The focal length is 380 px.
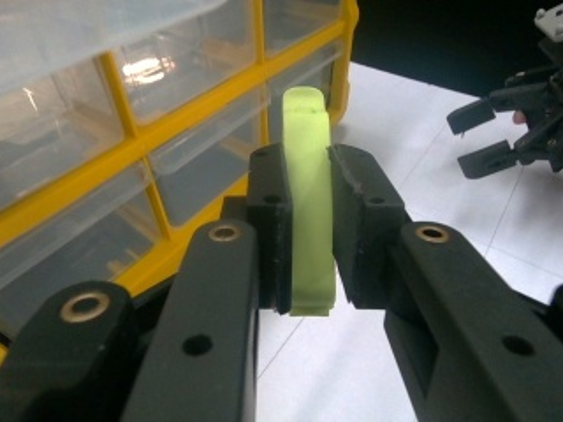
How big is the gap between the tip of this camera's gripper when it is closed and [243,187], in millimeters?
239

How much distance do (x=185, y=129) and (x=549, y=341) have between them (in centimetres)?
23.8

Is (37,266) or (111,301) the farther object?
(37,266)

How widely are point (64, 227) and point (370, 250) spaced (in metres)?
0.19

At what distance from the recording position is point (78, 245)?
0.23 m

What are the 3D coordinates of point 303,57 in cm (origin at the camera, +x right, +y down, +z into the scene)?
(1.9, -13.4, 33.2)

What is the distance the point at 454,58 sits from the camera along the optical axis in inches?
21.22

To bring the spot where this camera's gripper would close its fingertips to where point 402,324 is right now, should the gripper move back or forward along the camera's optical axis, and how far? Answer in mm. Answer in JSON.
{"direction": "back", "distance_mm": 29}

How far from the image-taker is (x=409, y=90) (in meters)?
0.51

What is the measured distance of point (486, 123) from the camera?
1.484 ft

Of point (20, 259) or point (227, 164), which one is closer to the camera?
point (20, 259)

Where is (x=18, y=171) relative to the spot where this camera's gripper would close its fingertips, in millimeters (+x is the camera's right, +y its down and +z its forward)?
(-132, -15, 76)

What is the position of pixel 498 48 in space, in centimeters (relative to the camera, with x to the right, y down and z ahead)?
(28.9, -21.7, 50.4)

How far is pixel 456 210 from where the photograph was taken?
35.3 cm

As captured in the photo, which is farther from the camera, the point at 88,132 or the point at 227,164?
the point at 227,164

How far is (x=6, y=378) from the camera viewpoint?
0.159ft

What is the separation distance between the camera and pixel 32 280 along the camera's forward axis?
8.53 inches

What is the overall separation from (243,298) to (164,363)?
0.02 meters

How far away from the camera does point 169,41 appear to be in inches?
8.72

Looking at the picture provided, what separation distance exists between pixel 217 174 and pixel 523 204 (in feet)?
0.94

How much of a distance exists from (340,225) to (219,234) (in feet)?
0.10

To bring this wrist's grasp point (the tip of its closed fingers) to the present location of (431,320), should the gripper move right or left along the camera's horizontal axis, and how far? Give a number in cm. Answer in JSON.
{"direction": "right", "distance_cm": 2.1}

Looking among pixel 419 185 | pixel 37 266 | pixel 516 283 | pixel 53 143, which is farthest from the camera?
pixel 419 185

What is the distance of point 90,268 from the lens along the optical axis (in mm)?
249

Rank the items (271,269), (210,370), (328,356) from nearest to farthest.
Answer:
1. (210,370)
2. (271,269)
3. (328,356)

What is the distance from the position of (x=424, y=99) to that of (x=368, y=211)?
0.47 metres

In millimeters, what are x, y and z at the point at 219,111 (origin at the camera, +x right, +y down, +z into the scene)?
(-45, -71, 274)
